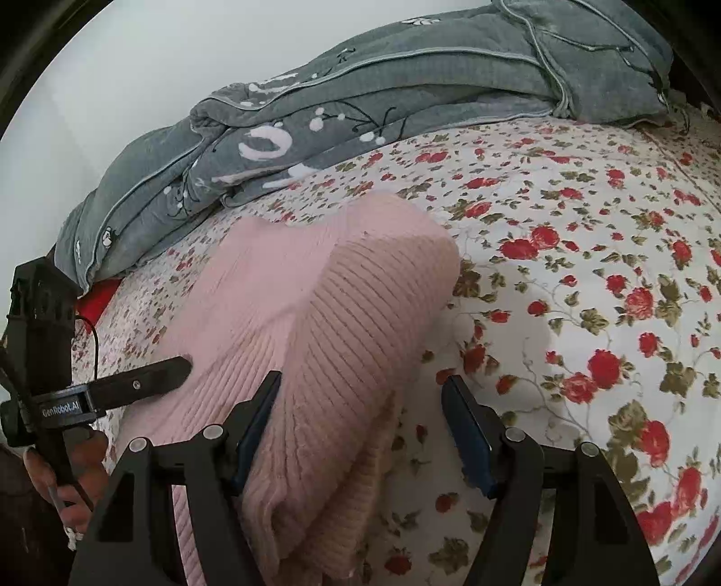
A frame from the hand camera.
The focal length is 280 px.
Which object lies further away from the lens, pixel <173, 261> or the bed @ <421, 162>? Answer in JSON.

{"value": "pixel <173, 261>"}

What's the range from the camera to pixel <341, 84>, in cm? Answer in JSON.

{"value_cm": 30.3}

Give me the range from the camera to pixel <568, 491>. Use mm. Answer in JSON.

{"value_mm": 52}

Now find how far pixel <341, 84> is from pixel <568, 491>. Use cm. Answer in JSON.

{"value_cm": 45.9}

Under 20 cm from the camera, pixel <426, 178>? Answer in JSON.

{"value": false}

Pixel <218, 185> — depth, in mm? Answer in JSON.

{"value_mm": 425}

